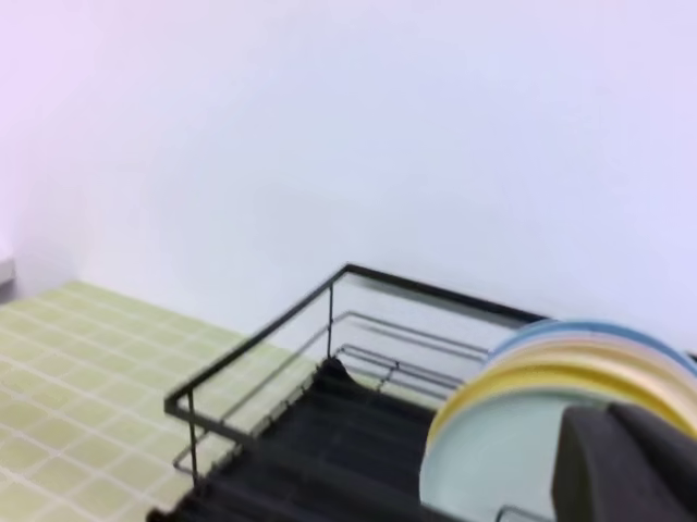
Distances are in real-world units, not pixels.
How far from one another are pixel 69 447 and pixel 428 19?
46.5 centimetres

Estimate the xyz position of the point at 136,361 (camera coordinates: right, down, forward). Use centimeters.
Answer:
(-21.1, 8.6, 70.1)

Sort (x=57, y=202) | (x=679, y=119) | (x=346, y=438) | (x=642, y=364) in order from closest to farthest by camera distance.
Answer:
(x=642, y=364)
(x=679, y=119)
(x=346, y=438)
(x=57, y=202)

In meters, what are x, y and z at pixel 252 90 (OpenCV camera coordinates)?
(-0.081, -0.182, 0.638)

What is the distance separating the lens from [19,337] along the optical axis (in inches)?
28.16

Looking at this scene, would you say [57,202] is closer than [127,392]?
No

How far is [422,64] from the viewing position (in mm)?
557

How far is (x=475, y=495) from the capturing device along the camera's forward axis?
17.18 inches

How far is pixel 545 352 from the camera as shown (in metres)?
0.429

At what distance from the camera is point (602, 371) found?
1.297 feet

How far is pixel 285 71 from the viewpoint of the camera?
0.614 meters

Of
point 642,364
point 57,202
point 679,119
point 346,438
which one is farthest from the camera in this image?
point 57,202

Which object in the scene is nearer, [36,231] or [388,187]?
[388,187]

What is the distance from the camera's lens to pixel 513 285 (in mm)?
603

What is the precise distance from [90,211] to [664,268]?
0.623 meters

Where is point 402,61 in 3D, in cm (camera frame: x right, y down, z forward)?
(5.6, -18.5, 56.3)

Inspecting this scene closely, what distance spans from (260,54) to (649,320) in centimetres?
41.7

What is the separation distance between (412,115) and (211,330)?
357 mm

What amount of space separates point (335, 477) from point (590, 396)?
0.156 meters

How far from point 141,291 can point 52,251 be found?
139 millimetres

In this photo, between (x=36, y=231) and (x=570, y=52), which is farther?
(x=36, y=231)

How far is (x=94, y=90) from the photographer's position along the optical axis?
0.723 metres

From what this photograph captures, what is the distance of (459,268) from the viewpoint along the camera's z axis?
2.032 feet
